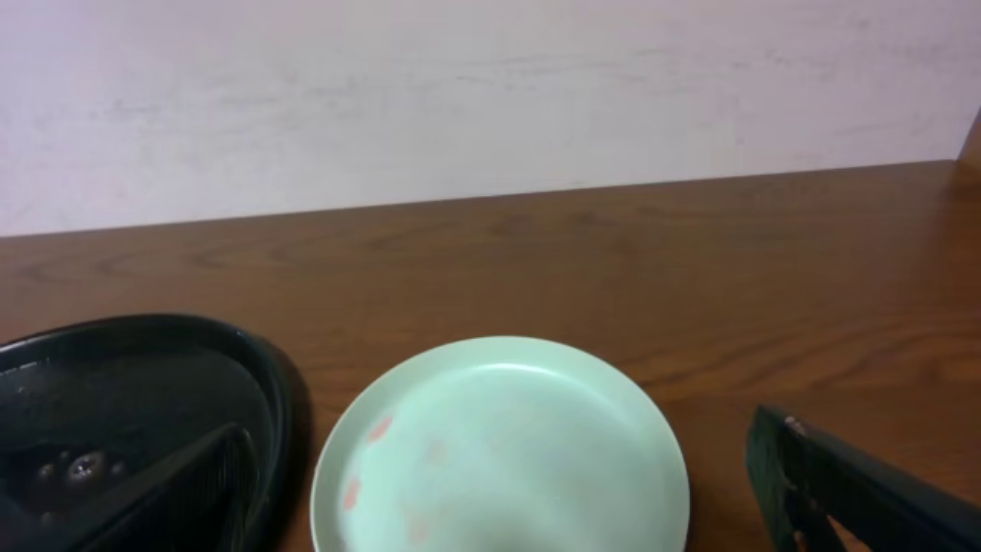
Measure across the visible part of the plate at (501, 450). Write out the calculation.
Real size ~ 18.8 cm
Opposite edges: (325, 444), (678, 444)
Apparent size = 678 - 325 = 353 px
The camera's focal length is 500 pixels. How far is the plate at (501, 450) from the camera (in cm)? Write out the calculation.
Distance from the camera = focal length * real size / apparent size = 500 * 18.8 / 353 = 26.6 cm
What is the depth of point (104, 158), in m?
0.576
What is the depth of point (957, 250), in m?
0.438
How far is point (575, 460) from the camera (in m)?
0.275
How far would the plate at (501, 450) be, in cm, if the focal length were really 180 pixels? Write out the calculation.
Distance from the camera = focal length * real size / apparent size = 180 * 18.8 / 353 = 9.6 cm
